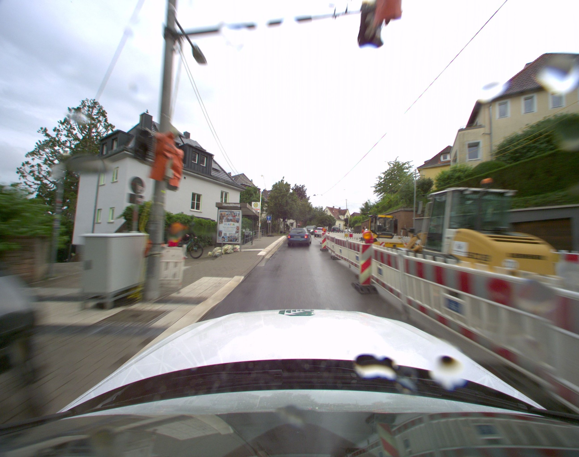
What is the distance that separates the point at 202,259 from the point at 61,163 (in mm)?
5859

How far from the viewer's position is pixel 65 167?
6.07 m

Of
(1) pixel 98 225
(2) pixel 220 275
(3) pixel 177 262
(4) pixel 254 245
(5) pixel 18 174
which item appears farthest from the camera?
(5) pixel 18 174

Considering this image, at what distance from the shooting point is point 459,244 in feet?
15.6

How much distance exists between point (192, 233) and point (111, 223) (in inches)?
363

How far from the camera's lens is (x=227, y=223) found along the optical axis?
40.2ft

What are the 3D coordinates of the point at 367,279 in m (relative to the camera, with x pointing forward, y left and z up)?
(5.38, -1.85, -1.28)

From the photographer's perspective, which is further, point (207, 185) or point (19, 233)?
point (207, 185)

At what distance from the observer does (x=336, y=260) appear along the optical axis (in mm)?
9921

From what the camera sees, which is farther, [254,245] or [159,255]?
[254,245]

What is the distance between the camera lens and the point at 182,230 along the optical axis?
409 inches

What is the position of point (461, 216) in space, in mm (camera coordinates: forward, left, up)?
(4915, -3819, 251)

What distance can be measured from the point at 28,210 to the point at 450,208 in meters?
10.9

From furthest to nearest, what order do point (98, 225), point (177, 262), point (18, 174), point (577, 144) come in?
point (18, 174) → point (98, 225) → point (577, 144) → point (177, 262)

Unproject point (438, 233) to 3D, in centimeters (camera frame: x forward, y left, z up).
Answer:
(549, -367, -15)

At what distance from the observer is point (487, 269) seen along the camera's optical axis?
4.07m

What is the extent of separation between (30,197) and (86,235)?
3.90 meters

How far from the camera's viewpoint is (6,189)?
5608 millimetres

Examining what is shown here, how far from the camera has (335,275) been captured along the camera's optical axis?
6933 mm

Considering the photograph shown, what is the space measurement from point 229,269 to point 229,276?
3.23ft

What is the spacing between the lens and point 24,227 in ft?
16.6

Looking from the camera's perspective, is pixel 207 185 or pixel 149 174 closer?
pixel 149 174

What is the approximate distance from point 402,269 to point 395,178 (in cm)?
4061
